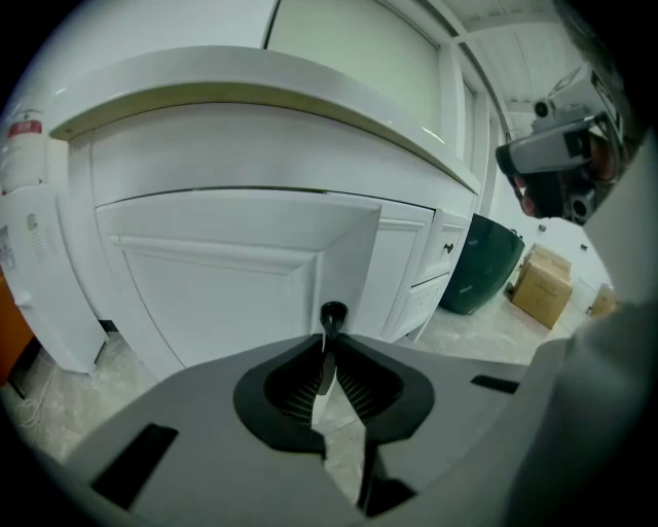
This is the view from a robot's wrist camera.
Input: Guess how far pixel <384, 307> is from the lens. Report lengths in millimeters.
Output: Maybe 399 mm.
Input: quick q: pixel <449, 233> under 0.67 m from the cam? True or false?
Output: true
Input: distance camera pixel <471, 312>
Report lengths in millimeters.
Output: I'd say 894 mm.
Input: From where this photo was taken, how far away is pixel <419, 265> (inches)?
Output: Its depth is about 15.4 in.
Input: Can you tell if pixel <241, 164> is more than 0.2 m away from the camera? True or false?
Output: false
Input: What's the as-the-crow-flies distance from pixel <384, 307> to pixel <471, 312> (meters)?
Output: About 1.071 m.
